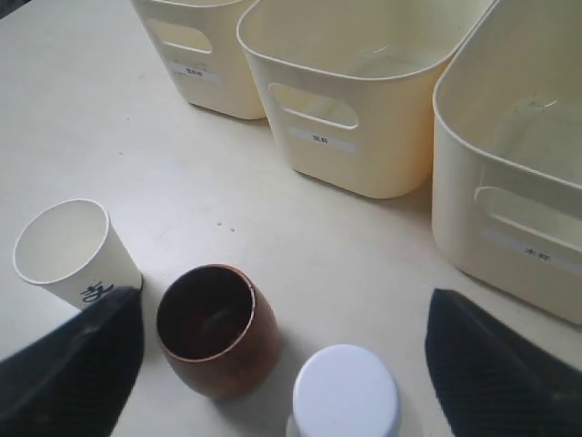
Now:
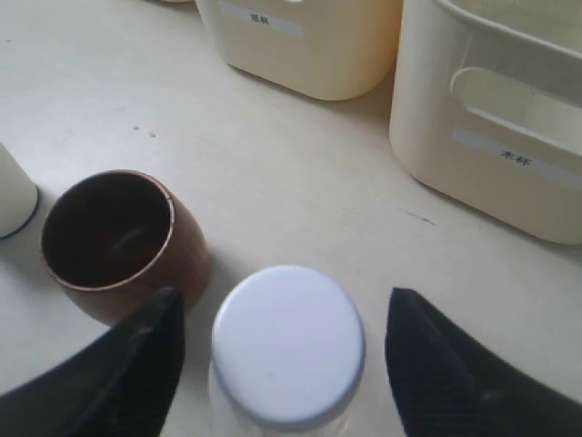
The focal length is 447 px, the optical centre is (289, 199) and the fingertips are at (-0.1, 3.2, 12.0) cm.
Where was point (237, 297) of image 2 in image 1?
[307, 370]
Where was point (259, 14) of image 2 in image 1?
[320, 136]
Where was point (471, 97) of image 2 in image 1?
[492, 206]
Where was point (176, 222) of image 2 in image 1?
[256, 307]
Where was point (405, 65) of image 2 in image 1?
[438, 182]
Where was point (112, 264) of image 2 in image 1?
[202, 341]
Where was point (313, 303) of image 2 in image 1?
[362, 371]
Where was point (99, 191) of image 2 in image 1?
[197, 282]
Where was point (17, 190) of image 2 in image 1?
[130, 278]
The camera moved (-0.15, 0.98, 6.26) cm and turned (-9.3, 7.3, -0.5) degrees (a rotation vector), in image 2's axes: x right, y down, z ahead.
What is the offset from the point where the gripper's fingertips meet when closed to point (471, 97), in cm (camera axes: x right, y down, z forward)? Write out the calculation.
Same point in image 1: (492, 206)
Lens distortion: small
Without the rotation = (492, 206) rotated by (9.3, -7.3, 0.5) degrees = (429, 136)
Parallax in x = 429 − 471 = -42 px
Pixels from centre = 429 − 289 = 140 px
Depth = (focal length × move right − pixels from centre × move ahead) ÷ parallax = (447 × (-0.15) − 140 × 6.26) ÷ (-42) = (-67.05 − 876.4) ÷ (-42) = -943.45 ÷ (-42) = 22.5 cm
Right of the camera = (x − centre x) × depth ÷ focal length = (471 − 289) × 22.5 ÷ 447 = 9.2 cm
Down from the camera = (y − centre y) × depth ÷ focal length = (97 − 199) × 22.5 ÷ 447 = -5.1 cm
Offset = (right, down, depth) − fingertips = (9.2, -5.1, 22.5) − (-0.1, 3.2, 12.0) = (9.3, -8.3, 10.5) cm
If I closed now, would that point be between the fingertips? no
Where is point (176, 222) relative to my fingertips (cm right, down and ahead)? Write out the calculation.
Same point in image 1: (256, 307)
Lens distortion: small
Without the rotation = (256, 307) rotated by (9.3, -7.3, 0.5) degrees = (199, 233)
Parallax in x = 199 − 176 = 23 px
Pixels from centre = 199 − 289 = -90 px
Depth = (focal length × move right − pixels from centre × move ahead) ÷ parallax = (447 × (-0.15) − (-90) × 6.26) ÷ 23 = (-67.05 − (-563.4)) ÷ 23 = 496.35 ÷ 23 = 21.6 cm
Right of the camera = (x − centre x) × depth ÷ focal length = (176 − 289) × 21.6 ÷ 447 = -5.5 cm
Down from the camera = (y − centre y) × depth ÷ focal length = (222 − 199) × 21.6 ÷ 447 = 1.1 cm
Offset = (right, down, depth) − fingertips = (-5.5, 1.1, 21.6) − (-0.1, 3.2, 12.0) = (-5.4, -2.1, 9.6) cm
If I closed now, would that point be between the fingertips? no
